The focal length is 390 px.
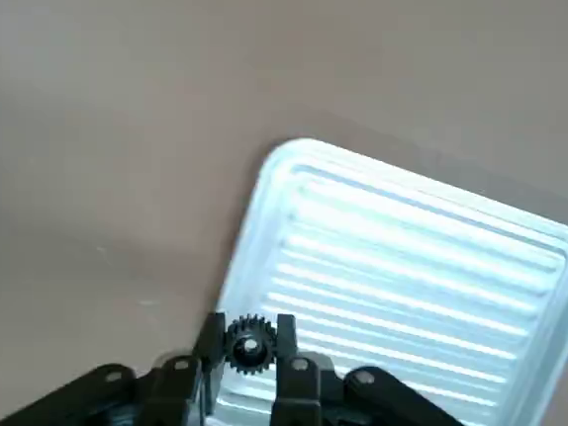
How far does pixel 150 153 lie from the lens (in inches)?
8.99

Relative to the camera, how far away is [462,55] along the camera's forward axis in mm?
248

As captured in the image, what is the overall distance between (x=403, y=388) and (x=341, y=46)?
7.89 inches

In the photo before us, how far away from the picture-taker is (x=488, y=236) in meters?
0.269

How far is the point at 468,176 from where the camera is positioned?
0.862 ft

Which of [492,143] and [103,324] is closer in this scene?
[103,324]

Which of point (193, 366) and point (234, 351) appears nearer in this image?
point (193, 366)

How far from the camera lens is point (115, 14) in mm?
213

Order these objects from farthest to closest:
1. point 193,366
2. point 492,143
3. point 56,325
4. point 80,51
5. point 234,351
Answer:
1. point 492,143
2. point 56,325
3. point 80,51
4. point 234,351
5. point 193,366

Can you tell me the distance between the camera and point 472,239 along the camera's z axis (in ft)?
0.877

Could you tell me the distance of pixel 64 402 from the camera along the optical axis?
0.091m

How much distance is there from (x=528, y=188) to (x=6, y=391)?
0.373 m

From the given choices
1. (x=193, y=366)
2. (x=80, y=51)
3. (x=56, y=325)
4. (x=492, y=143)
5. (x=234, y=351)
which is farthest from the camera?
(x=492, y=143)

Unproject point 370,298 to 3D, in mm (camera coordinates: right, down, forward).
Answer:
(59, 59, 264)

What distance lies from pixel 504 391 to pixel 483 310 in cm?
7.1

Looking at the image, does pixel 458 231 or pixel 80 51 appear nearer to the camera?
pixel 80 51

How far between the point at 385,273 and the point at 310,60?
5.78 inches

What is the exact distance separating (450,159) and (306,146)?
0.102m

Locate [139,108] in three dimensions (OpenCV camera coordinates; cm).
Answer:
(-8.6, -6.2, 22.3)

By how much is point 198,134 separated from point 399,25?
14.2 cm

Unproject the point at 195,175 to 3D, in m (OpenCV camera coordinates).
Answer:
(-0.055, -0.023, 0.234)

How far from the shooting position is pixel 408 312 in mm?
270

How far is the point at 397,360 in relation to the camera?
27.5 cm
